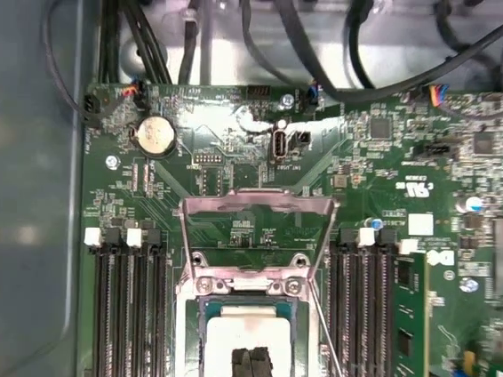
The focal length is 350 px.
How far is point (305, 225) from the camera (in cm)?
19.1
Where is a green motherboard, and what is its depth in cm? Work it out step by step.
Position in the image: (244, 208)
Endpoints: (81, 255), (495, 255)
Size in the image = 495 - 81 = 414 px
True size ≈ 22.6 cm
Depth = focal length · true size / size in the image = 350 · 22.6 / 414 = 19.1 cm
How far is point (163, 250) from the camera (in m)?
0.19
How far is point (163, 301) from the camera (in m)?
0.19
